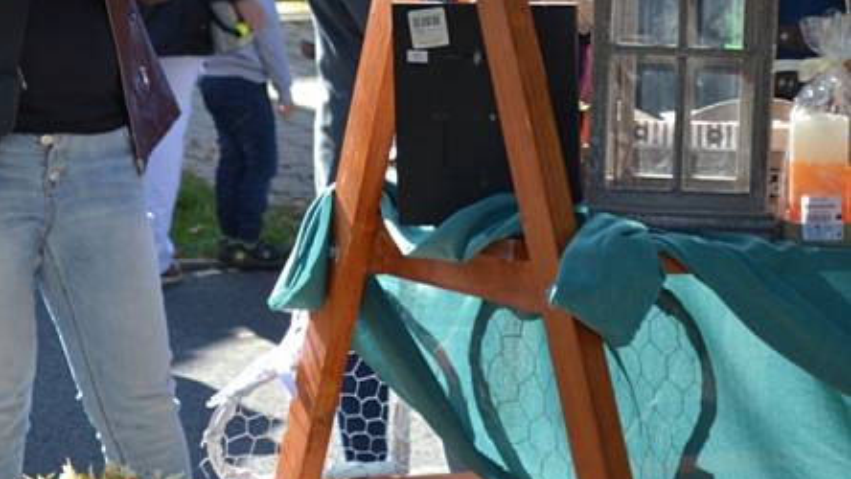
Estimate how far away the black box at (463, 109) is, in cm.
410.3
